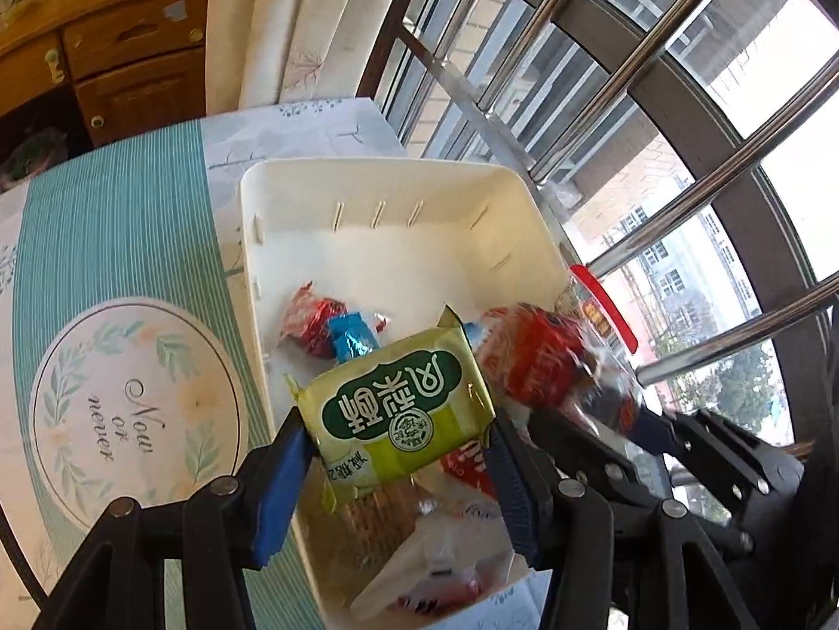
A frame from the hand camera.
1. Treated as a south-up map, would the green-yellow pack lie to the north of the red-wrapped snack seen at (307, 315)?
yes
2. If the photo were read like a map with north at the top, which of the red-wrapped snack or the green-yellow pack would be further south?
the green-yellow pack
